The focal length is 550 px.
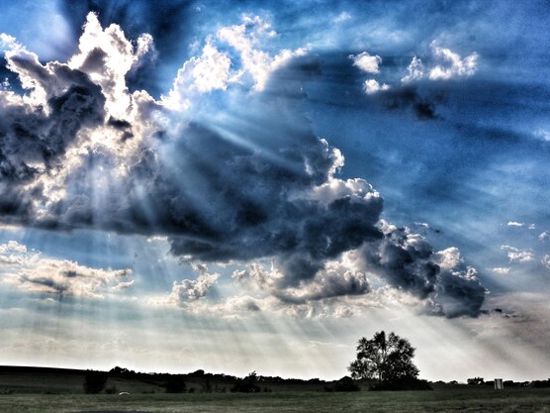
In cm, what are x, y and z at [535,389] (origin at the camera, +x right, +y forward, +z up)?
(3059, 6440, -2151)

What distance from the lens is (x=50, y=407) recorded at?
39.7 metres

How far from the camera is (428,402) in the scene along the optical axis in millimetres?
43487

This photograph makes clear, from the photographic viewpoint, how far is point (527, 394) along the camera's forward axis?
5183cm

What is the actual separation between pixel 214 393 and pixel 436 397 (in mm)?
32565

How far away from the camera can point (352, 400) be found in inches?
2080

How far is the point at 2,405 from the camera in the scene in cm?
4144

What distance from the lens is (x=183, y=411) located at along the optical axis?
37.9 meters

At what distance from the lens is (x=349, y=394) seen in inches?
2743

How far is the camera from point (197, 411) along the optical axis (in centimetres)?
3846

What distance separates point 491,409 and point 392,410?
6072 millimetres

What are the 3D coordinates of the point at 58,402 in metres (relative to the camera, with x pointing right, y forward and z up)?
(-18.06, 46.77, -16.41)

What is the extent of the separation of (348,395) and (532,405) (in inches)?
1280

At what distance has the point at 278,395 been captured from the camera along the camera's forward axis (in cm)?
6762

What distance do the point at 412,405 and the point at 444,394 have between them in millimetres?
20560

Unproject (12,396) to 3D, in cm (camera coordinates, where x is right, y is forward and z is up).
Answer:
(-2663, 5686, -1931)
